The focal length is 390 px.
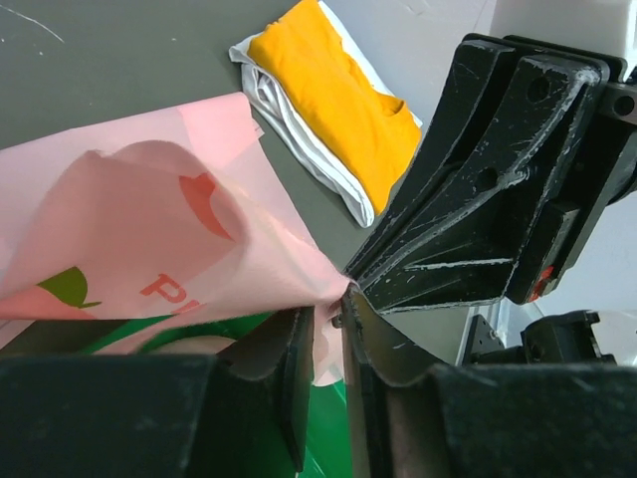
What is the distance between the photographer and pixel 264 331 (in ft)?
0.313

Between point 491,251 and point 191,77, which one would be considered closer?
point 491,251

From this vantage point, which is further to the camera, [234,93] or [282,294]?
[234,93]

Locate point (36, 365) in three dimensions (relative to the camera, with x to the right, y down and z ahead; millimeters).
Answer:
(-26, 11, 34)

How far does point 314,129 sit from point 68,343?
0.312 metres

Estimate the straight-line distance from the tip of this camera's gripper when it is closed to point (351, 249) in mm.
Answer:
284

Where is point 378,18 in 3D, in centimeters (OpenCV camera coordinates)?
(8.7, -34.9, 60.9)

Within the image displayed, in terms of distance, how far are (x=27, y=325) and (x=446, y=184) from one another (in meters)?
0.223

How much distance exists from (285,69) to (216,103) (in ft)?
0.273

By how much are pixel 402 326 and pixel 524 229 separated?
30.1 centimetres

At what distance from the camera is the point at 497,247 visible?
0.553 ft

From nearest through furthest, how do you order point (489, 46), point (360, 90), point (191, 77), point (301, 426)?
point (301, 426), point (489, 46), point (191, 77), point (360, 90)

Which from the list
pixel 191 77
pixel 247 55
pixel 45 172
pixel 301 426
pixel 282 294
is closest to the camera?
pixel 301 426

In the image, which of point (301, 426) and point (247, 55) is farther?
point (247, 55)

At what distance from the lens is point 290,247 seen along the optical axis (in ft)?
0.399

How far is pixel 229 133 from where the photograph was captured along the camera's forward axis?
371 millimetres

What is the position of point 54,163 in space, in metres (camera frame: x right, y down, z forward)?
(-0.173, -0.049, 0.248)

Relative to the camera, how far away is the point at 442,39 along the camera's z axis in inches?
23.09

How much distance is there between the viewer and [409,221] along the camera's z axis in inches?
6.10

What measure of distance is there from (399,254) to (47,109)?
10.43 inches

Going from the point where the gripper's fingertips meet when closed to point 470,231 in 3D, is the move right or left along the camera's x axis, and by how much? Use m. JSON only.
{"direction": "right", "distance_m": 0.061}

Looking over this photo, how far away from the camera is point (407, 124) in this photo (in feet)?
1.934

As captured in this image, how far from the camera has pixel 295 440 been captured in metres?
0.078

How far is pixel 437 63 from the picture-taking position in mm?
604

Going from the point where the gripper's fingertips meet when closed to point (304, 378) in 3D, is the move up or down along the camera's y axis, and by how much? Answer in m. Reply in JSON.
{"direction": "down", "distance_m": 0.018}

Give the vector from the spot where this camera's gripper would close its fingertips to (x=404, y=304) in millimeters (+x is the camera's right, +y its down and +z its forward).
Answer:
(35, 9, 22)

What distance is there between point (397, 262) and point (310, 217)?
0.851 ft
